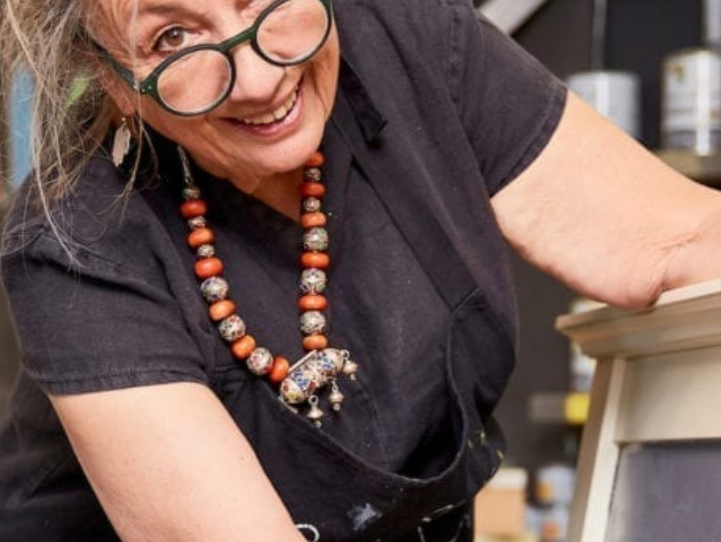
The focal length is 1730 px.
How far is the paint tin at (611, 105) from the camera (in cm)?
339.6
